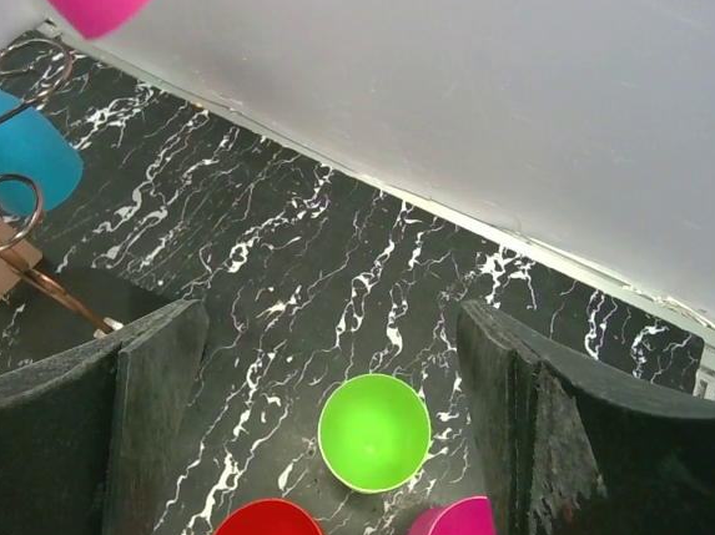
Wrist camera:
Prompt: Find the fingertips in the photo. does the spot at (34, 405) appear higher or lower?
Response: In the photo, the spot at (34, 405) appears lower than the fingertips.

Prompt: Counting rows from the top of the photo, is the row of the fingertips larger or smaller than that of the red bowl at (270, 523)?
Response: The row number is smaller for the fingertips.

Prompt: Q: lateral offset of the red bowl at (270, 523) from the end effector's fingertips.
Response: 0.058 m to the left, more or less.

